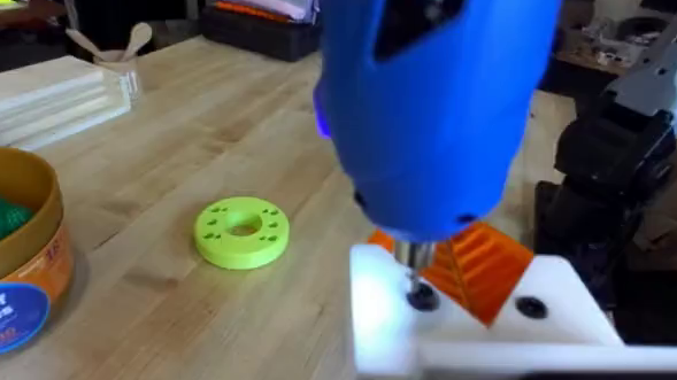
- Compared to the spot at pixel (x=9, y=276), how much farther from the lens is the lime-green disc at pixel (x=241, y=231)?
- 15.2 centimeters.
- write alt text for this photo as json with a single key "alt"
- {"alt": "a robot's wrist view of a wooden tabletop with assorted objects on it"}
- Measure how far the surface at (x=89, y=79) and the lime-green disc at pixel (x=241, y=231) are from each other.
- 34.6 centimeters.
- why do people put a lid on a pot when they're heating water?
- it traps heat and steam so the water boils faster.
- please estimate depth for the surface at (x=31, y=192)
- 32.7 centimeters.
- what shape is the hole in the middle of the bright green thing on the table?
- it's roughly round.
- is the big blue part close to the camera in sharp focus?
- no, it looks soft and blurry.
